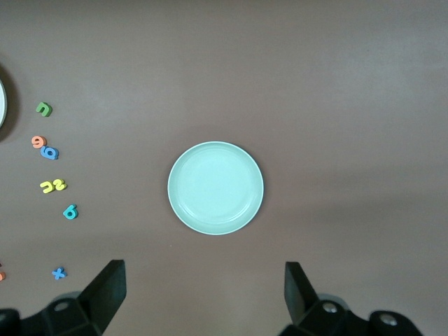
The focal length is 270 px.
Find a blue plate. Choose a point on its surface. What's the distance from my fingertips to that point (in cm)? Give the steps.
Where the fingertips would meet: at (207, 267), depth ≈ 16.4 cm
Blue plate: at (215, 181), depth ≈ 57.9 cm
Ahead = object depth − fingertip depth = 57.9 − 16.4 = 41.5 cm
Right of the fingertips ≈ -1.2 cm
Down from the fingertips ≈ -3.3 cm
Distance = √(ahead² + right² + down²) = √(41.5² + (-1.2)² + (-3.3)²) = 41.6 cm
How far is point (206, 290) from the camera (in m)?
0.628
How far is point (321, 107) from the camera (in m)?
0.555
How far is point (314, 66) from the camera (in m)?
0.543
